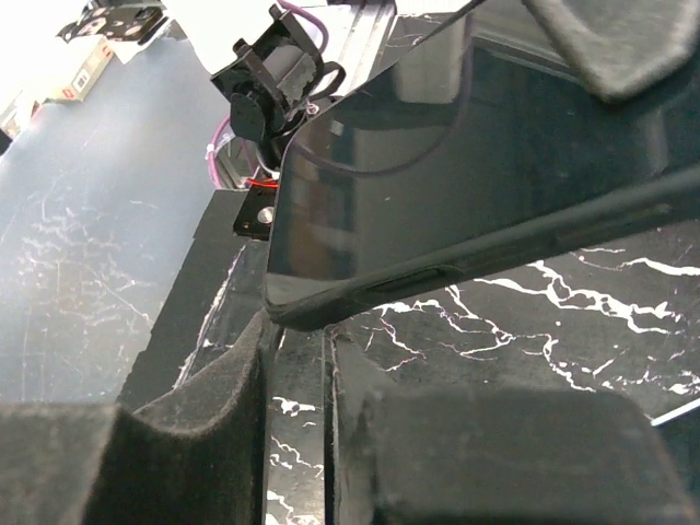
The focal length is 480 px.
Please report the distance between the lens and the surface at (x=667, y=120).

Somewhere near 76 mm.

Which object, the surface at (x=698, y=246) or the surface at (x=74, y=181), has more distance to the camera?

The surface at (x=74, y=181) is the more distant one.

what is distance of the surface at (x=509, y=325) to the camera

Looks like 363 mm.

